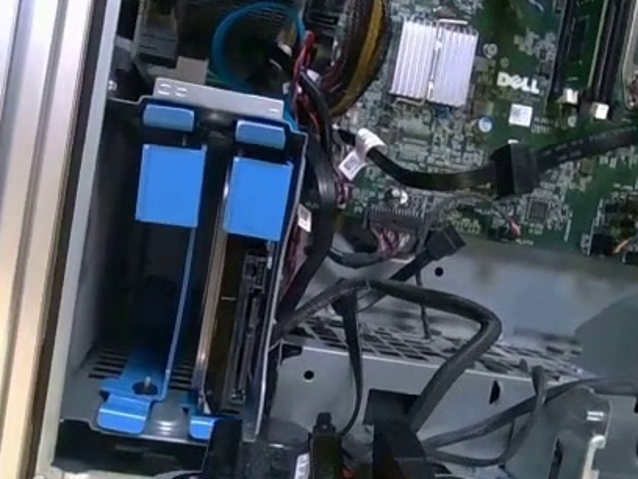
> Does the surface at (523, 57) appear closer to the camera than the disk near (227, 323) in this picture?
no
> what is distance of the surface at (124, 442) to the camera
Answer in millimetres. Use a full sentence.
Seen from the camera, the surface at (124, 442) lies at a depth of 207 mm.
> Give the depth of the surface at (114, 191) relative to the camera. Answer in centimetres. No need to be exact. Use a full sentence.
The depth of the surface at (114, 191) is 25 cm.
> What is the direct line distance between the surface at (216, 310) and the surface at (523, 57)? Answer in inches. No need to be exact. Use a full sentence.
The estimated distance from the surface at (523, 57) to the surface at (216, 310) is 10 in.
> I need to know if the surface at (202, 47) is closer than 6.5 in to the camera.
no
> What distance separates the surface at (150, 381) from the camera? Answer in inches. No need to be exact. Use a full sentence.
In camera coordinates, the surface at (150, 381) has a depth of 10 in.
